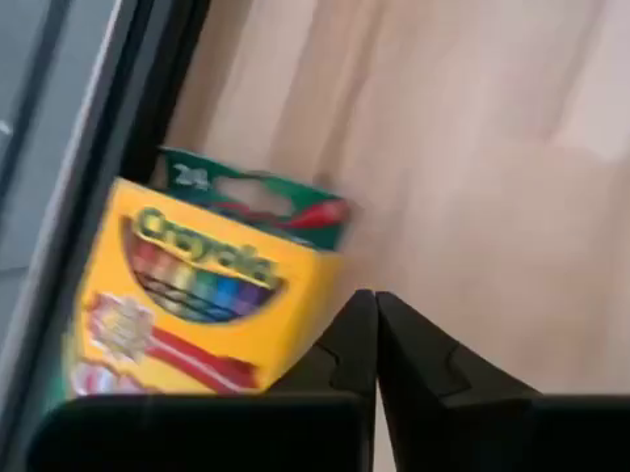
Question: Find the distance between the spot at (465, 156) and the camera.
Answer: About 14.3 centimeters from the camera.

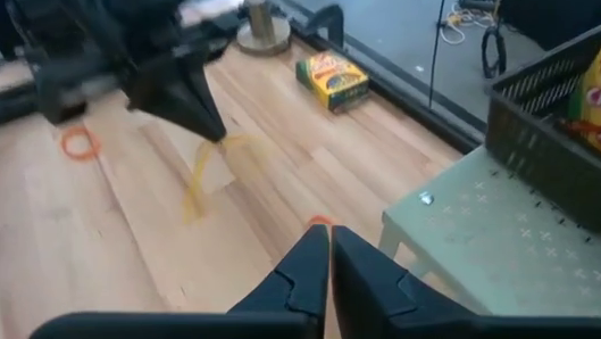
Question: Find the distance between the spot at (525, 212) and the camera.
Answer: About 22.9 centimeters from the camera.

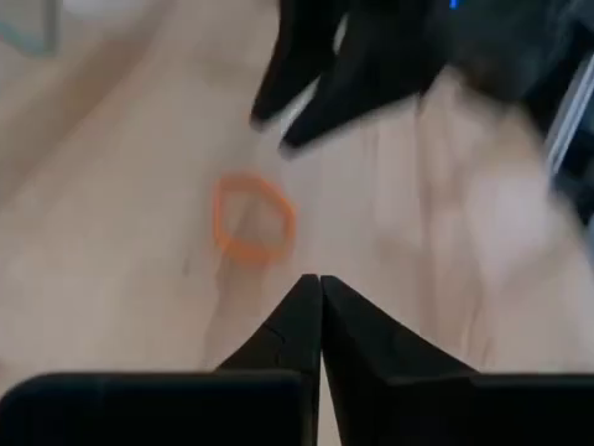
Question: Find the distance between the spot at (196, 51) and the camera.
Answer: About 32.2 centimeters from the camera.

